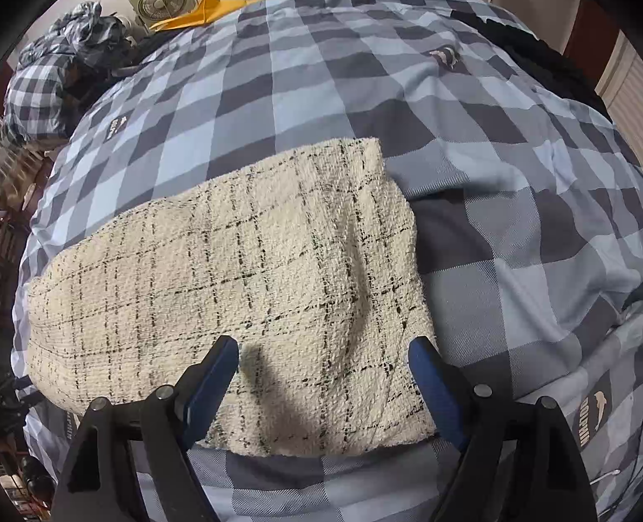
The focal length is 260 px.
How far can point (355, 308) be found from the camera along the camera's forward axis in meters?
0.125

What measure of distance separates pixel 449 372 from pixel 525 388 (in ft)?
0.421

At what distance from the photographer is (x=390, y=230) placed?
5.60 inches

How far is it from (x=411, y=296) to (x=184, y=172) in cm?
25.7

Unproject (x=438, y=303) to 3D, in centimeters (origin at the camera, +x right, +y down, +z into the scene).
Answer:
(8.0, 2.8, 16.2)

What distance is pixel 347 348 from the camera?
0.391 ft

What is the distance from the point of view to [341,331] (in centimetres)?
12.0

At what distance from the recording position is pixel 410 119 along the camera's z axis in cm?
22.6

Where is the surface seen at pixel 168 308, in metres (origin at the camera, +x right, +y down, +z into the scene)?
(-0.099, 0.030, 0.144)

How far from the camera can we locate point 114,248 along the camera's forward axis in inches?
6.37

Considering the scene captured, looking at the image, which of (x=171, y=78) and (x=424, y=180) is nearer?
(x=424, y=180)

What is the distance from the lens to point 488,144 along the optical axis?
0.669 ft

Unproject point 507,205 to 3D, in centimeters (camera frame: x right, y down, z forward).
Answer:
(16.3, -5.1, 17.9)

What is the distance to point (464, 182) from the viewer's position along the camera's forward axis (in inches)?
7.49

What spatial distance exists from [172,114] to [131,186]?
13.3cm

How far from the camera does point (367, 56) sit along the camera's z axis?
11.01 inches

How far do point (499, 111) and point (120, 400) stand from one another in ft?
1.561

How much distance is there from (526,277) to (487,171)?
0.336 feet

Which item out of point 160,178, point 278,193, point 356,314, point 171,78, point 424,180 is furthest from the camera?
point 171,78

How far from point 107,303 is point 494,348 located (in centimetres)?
29.3

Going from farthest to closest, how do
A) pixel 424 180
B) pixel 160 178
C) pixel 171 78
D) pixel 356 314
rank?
pixel 171 78
pixel 160 178
pixel 424 180
pixel 356 314

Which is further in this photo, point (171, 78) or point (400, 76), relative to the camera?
point (171, 78)
